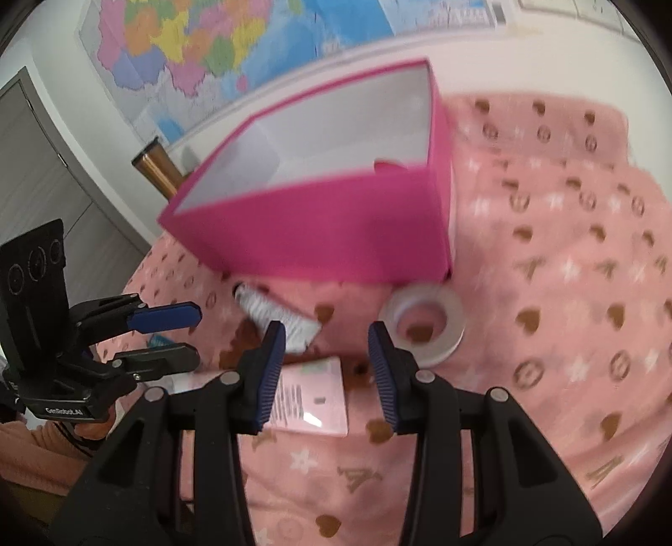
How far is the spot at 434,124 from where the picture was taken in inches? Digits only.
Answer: 4.5
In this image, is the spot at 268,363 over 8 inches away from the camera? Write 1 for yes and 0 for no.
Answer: 0
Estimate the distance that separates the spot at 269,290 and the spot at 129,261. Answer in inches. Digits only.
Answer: 56.7
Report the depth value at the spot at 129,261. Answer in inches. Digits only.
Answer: 46.8
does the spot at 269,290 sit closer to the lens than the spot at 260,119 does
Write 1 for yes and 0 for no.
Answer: 1
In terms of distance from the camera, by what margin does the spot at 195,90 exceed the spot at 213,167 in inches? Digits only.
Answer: 3.2
